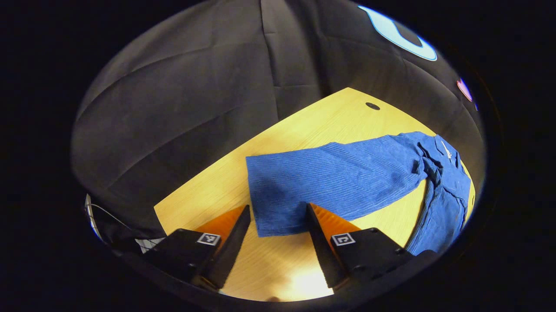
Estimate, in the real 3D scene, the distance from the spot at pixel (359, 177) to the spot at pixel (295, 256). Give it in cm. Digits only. 14.6
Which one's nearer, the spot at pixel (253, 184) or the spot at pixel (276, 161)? spot at pixel (253, 184)
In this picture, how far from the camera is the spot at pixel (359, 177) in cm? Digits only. 17.4
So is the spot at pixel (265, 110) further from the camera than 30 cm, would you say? Yep
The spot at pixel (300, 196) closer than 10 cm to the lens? Nope
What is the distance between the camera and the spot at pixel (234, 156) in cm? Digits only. 22.0
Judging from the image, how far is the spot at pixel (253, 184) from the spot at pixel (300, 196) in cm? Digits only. 6.3
